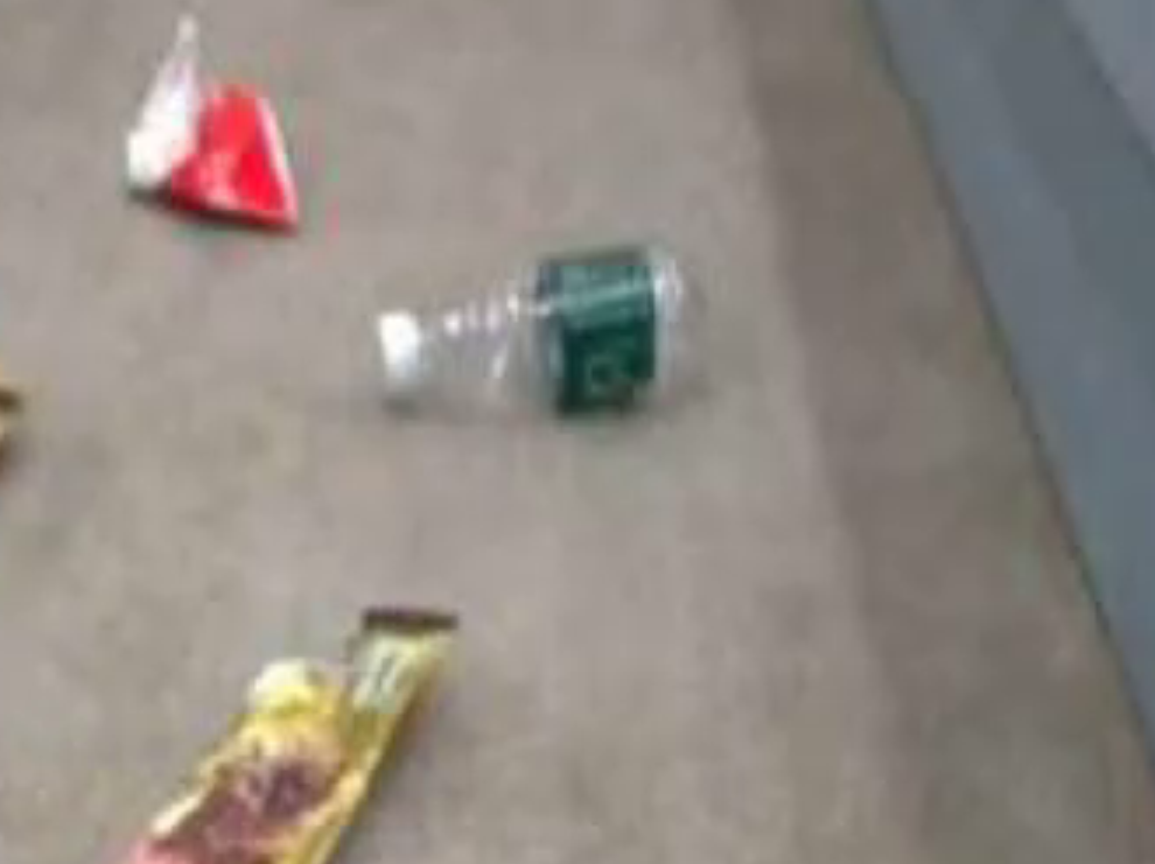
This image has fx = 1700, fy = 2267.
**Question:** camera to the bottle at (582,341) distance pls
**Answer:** That's 0.907 m.

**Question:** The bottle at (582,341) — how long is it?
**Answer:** It measures roughly 0.167 m.

